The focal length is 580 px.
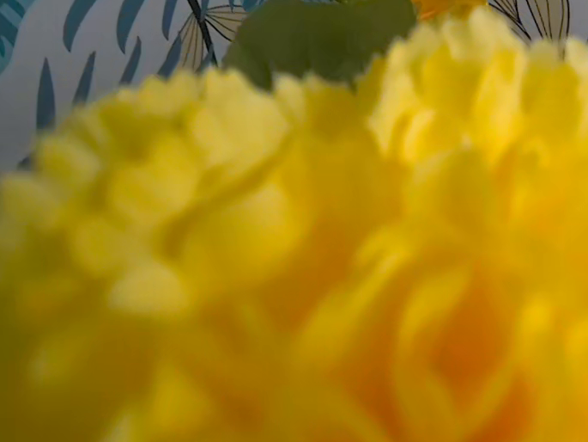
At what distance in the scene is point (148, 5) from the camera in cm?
73.1

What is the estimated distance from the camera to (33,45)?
2.149 feet

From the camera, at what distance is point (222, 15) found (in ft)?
2.751

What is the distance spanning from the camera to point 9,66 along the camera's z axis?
2.130 feet

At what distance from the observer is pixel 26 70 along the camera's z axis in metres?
0.666

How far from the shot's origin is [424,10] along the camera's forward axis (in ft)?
0.597
